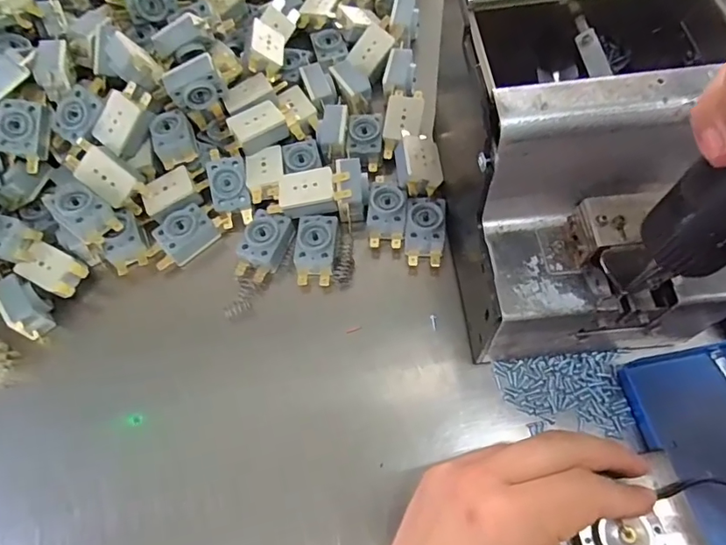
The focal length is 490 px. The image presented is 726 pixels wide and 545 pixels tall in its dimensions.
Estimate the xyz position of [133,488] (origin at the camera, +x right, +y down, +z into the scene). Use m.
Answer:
(-0.133, 0.125, 0.284)

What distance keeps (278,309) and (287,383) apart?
2.04 inches

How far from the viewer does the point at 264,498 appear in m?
0.278

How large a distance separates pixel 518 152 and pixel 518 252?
0.055m

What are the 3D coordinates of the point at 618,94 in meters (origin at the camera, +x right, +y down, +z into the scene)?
(0.104, -0.073, 0.200)

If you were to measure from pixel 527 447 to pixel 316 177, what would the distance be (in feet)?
0.695

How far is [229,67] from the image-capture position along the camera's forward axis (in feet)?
1.220

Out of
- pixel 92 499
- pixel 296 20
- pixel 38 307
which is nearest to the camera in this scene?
pixel 92 499

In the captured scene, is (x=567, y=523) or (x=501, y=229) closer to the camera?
(x=567, y=523)

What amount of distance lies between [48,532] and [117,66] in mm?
297

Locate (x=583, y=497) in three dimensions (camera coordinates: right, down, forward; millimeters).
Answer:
(90, 92, 200)

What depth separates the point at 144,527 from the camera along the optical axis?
0.273 meters

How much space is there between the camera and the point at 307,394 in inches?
11.97

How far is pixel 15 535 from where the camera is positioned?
0.897 feet

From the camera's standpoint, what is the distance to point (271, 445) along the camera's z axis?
293 mm

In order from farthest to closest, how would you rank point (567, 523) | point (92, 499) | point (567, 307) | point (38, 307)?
point (38, 307) → point (92, 499) → point (567, 307) → point (567, 523)

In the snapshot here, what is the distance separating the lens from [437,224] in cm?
32.6

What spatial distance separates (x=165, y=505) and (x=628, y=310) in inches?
10.53

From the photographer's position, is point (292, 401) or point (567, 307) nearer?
point (567, 307)

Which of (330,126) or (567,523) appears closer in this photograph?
(567,523)

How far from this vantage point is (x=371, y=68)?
1.303 feet

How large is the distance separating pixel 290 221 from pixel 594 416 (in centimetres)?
22.5

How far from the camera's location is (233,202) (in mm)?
350
